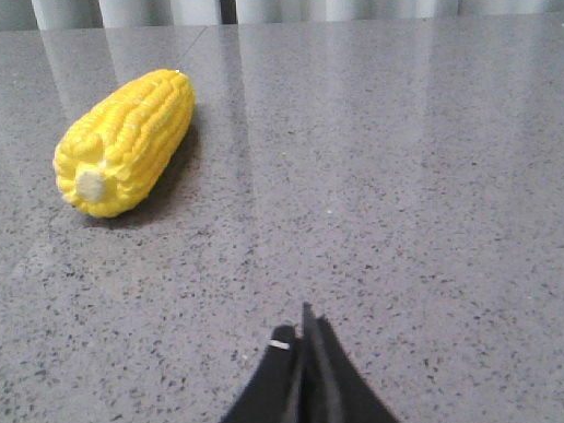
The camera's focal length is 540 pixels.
Depth to the spot at pixel (463, 422), please. Answer in centimetres. Reply in plain English.
16.9 centimetres, roughly.
Which is the more faraway one, the spot at pixel (242, 261) or the spot at pixel (543, 105)? Reply in plain English.
It's the spot at pixel (543, 105).
In this picture, how far from the camera is the spot at pixel (457, 231) in centimetres? Reply in plain English.
I'd say 26.1 centimetres.
Can you estimate how far the spot at pixel (457, 231) is from the spot at pixel (543, 105) in centimetres? Reply in plain English.
Around 19.7 centimetres, point to point.
Does the spot at pixel (545, 85) sit beyond the 100 centimetres mark from the camera?
no
Please report the distance between the lens and the spot at pixel (34, 394). Answer in centimetres. Reply in plain English.
The spot at pixel (34, 394) sits about 18.9 centimetres away.
I'd like to know the distance between the spot at pixel (191, 407) and the spot at pixel (242, 261). Answer in centimetres. Reply in plain English.
About 8.2 centimetres.
Judging from the image, how far is the spot at pixel (545, 85) from the spot at pixel (463, 422) in centimetres? Reply in plain English.
I'd say 35.4 centimetres.
